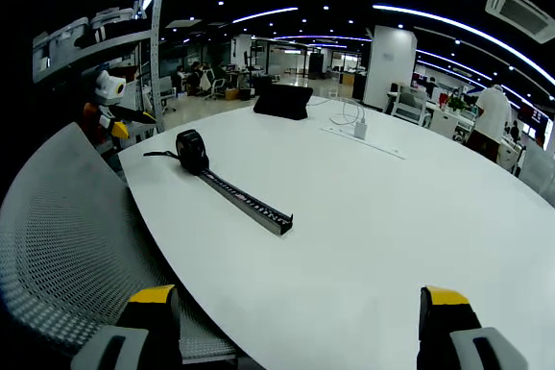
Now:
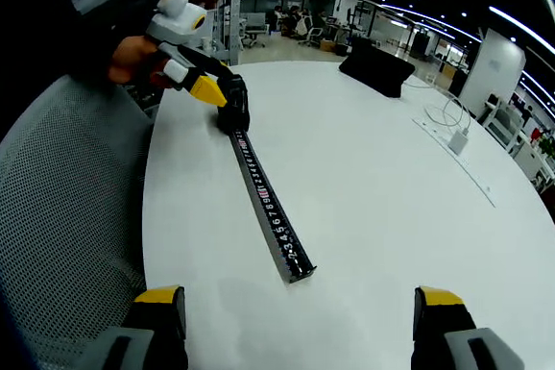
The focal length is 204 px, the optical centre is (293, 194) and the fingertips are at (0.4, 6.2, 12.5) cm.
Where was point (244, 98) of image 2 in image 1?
[202, 145]
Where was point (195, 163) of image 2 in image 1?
[180, 198]
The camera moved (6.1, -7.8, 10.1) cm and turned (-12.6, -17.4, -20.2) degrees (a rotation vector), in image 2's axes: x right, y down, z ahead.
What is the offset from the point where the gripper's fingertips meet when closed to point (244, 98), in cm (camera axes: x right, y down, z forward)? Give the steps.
Same point in image 1: (202, 145)
Lens distortion: too large to triangulate
Estimated depth ≈ 28.0 cm
Right of the camera ≈ -7.4 cm
Down from the camera ≈ -14.5 cm
Offset = (right, down, depth) − fingertips = (-7.4, -14.5, 28.0) − (0.4, 6.2, 12.5) = (-7.8, -20.7, 15.5) cm
Is that point where the fingertips would close? no
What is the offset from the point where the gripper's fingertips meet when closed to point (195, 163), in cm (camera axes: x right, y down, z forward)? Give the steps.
Same point in image 1: (180, 198)
Lens distortion: too large to triangulate
Estimated depth ≈ 26.5 cm
Right of the camera ≈ -13.9 cm
Down from the camera ≈ -4.3 cm
Offset = (right, down, depth) − fingertips = (-13.9, -4.3, 26.5) − (0.4, 6.2, 12.5) = (-14.3, -10.5, 14.0) cm
Is that point where the fingertips would close? no
